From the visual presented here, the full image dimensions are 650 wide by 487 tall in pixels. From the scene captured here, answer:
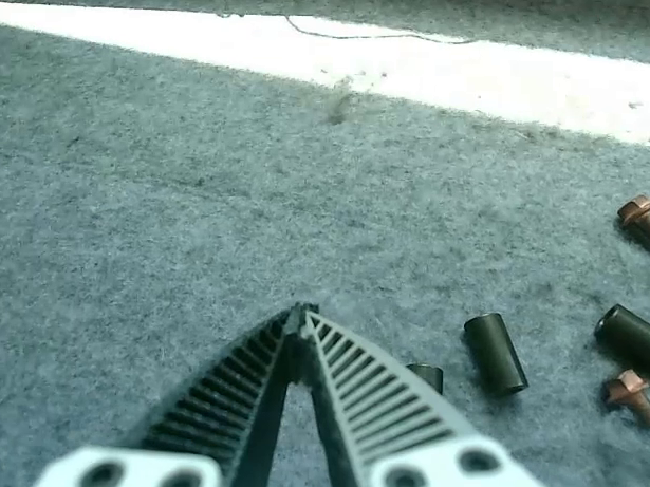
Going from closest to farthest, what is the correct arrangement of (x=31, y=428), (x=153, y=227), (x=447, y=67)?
(x=31, y=428)
(x=153, y=227)
(x=447, y=67)

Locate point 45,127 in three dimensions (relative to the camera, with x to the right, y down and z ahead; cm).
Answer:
(-17.6, -7.3, 30.3)

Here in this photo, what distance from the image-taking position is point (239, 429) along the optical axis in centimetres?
8.9

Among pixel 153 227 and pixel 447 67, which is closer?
pixel 153 227

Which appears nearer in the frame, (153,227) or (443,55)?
(153,227)

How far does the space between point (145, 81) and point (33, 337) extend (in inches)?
7.02

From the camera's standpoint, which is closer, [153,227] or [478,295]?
[478,295]

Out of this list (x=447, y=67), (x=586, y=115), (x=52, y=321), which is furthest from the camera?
(x=447, y=67)

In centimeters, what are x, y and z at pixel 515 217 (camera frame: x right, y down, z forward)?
(10.4, -1.4, 26.0)

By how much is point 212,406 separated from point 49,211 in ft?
0.74

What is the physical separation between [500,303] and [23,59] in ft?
1.16

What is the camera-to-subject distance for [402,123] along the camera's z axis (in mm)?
297

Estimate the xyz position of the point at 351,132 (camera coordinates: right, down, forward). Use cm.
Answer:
(1.6, -6.8, 29.4)

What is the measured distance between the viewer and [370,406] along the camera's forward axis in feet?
0.31

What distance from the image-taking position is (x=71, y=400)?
0.22 meters

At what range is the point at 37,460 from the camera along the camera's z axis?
205 mm

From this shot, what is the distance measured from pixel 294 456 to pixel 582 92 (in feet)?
0.92

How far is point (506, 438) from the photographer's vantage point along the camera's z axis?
205 millimetres

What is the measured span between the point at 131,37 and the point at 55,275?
19.1 centimetres

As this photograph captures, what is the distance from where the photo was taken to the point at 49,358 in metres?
0.23

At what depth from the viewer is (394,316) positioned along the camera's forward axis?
0.23 m

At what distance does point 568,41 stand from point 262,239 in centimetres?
25.7

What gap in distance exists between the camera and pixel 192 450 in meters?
0.08
